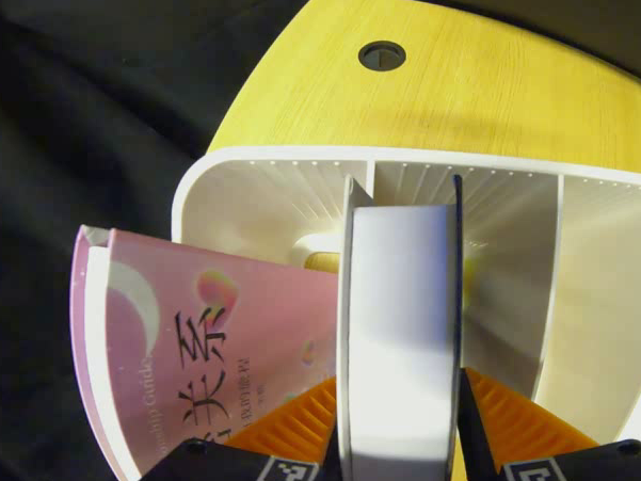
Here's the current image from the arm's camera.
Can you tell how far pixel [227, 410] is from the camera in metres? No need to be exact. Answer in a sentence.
It's about 0.12 meters away.
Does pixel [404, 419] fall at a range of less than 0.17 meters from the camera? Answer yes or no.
Yes.
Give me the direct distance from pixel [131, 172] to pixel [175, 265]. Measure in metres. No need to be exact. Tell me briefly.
Close to 0.55 meters.
